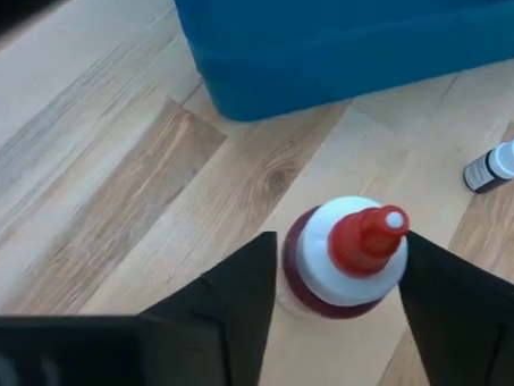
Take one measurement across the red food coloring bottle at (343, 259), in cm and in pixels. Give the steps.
True span ≈ 3.5 cm
Endpoints: (339, 318), (349, 197)
Apparent span = √((349 − 339)² + (318 − 197)²) = 121 px
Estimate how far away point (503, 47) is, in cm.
21.9
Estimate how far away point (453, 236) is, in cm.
20.0
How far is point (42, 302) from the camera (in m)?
0.17
